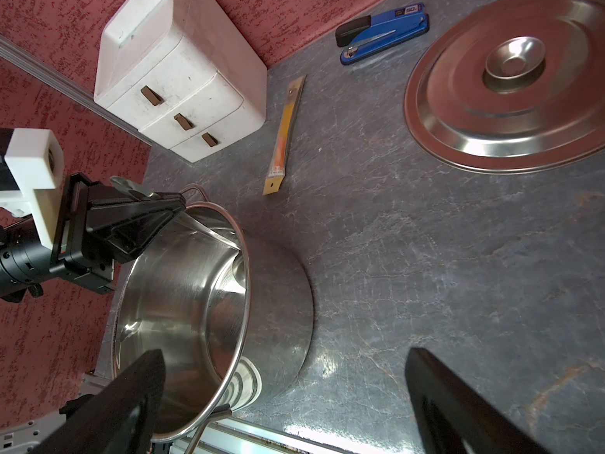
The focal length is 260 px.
Are my finger tips less than 80 cm off from the steel lid? (Y/N)
Answer:
Y
Which way to the pot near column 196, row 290 from the tool tip, left or right?
Answer:
left
Compute the depth of the pot in camera coordinates. Measure in cm. Just the number.
Answer:
49.4
